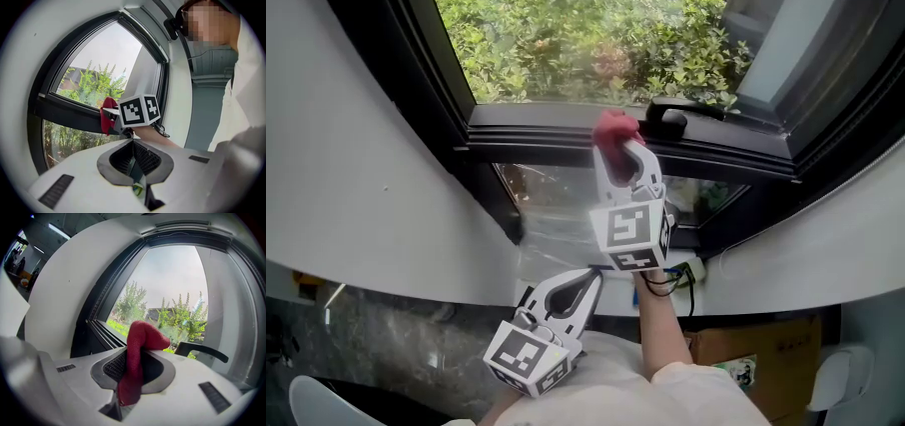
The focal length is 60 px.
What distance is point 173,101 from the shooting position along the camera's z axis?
1.665 feet

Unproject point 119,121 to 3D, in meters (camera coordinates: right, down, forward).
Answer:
(-0.031, 0.037, 0.153)

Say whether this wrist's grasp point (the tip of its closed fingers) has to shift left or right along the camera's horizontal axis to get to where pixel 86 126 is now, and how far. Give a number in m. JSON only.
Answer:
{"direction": "left", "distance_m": 0.192}

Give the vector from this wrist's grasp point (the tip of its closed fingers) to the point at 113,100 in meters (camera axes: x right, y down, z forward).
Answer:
(-0.086, -0.083, 0.150)

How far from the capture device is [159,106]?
0.538 m

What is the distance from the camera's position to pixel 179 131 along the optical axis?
1.299 feet

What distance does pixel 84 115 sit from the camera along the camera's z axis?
8.29 inches

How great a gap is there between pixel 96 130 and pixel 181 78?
0.796 meters

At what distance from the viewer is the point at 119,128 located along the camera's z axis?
0.506 feet

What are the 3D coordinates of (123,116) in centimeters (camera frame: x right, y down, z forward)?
(-2.0, 2.2, 14.0)

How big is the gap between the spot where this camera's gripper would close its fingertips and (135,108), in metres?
0.053

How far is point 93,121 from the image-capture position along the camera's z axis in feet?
0.772

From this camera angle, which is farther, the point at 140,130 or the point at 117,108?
the point at 117,108

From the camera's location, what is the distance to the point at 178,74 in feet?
1.721

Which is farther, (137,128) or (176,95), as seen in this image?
(176,95)

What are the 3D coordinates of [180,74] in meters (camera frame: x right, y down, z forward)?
(0.496, -0.335, 0.504)

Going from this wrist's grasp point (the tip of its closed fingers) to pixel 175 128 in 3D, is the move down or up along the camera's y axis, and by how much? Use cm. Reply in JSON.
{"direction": "down", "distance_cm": 11.4}

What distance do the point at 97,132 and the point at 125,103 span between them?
0.711 ft

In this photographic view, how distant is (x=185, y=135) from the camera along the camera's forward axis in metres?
0.355

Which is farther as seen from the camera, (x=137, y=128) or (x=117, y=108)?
(x=117, y=108)

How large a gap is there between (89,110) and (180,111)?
60.2 cm

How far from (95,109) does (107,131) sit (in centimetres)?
10.7

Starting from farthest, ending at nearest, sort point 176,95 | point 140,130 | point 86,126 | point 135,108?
point 176,95 → point 86,126 → point 140,130 → point 135,108

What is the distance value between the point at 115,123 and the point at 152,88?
1.935 ft

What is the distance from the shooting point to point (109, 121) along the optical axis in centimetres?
23.7

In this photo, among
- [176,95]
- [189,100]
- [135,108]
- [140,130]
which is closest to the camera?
[135,108]

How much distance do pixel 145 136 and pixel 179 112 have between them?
18.05 inches
